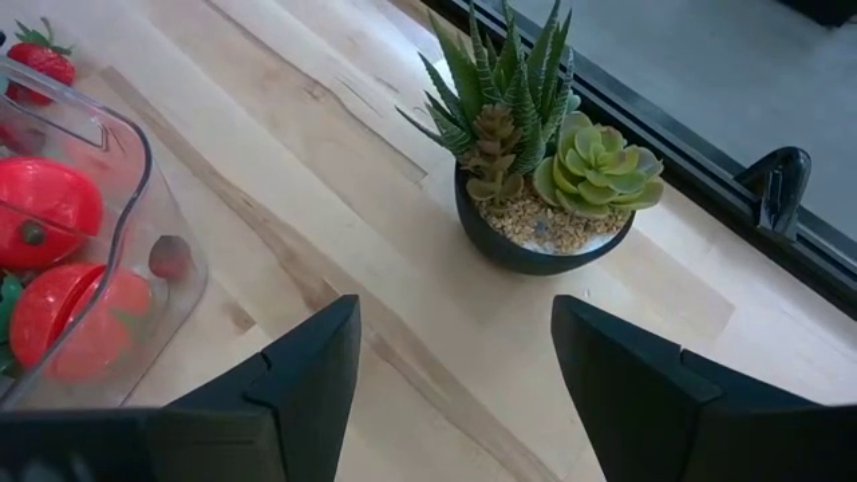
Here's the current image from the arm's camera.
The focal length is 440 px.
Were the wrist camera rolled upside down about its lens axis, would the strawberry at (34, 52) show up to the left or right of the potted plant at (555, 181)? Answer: Right.
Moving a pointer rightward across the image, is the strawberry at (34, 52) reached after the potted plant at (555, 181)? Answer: No.
